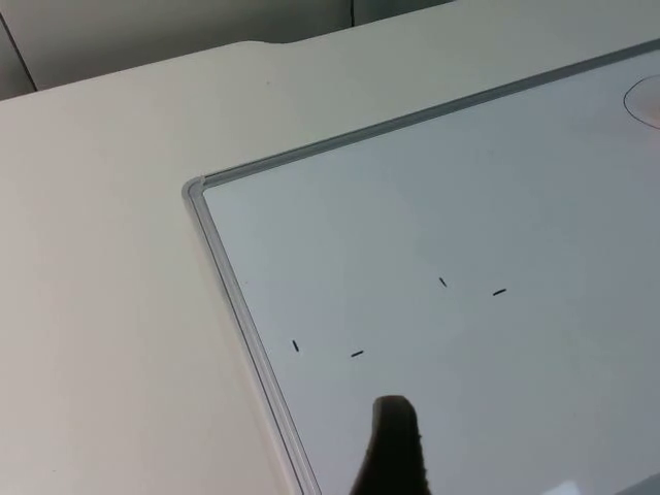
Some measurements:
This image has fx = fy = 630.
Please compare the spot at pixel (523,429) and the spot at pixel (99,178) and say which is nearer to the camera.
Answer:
the spot at pixel (523,429)
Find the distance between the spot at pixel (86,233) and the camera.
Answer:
roughly 55.2 cm
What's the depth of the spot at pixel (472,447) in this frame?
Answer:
roughly 40.2 cm
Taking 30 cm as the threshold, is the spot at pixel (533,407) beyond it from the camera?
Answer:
yes
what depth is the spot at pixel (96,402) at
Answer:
roughly 44.1 cm
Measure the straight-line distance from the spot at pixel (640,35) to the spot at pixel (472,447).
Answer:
roughly 54.6 cm
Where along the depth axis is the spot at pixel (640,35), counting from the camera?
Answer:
roughly 71.3 cm
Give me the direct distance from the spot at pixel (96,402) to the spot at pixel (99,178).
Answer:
roughly 24.3 cm
